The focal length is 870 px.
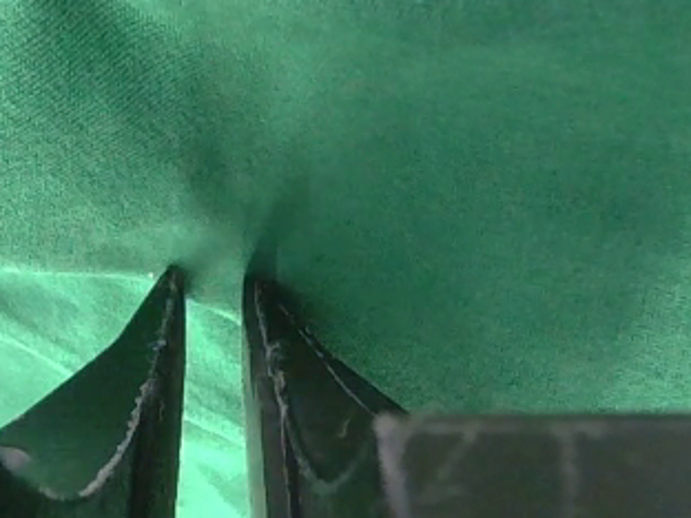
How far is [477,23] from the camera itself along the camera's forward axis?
8.6 cm

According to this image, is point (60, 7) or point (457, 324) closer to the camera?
point (60, 7)

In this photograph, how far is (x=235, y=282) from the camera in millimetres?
140

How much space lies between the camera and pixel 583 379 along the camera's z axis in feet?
0.384

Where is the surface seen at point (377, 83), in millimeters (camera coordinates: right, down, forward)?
(4, -20, 98)

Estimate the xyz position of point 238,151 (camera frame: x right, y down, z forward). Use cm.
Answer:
(-1.5, -1.5, 11.7)

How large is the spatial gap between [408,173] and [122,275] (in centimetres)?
5.9

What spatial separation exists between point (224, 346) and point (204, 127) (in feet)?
0.167

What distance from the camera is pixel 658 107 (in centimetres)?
8.5

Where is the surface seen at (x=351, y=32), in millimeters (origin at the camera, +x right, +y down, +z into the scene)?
(1, -25, 93)

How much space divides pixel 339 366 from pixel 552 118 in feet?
0.124

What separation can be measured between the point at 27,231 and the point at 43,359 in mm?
79

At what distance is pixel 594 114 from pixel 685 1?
16 millimetres

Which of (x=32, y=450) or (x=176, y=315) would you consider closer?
(x=32, y=450)

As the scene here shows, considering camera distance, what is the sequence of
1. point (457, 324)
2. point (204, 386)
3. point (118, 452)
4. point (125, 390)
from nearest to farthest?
point (118, 452)
point (125, 390)
point (457, 324)
point (204, 386)

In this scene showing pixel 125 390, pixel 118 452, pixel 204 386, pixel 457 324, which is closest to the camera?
pixel 118 452

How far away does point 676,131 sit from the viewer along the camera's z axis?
0.087 metres

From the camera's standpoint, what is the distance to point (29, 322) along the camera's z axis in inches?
7.43

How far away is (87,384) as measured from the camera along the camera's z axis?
97 millimetres

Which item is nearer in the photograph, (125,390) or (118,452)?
(118,452)

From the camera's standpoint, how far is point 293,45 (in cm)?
9.8

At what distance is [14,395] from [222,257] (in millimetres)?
112

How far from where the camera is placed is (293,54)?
100 millimetres
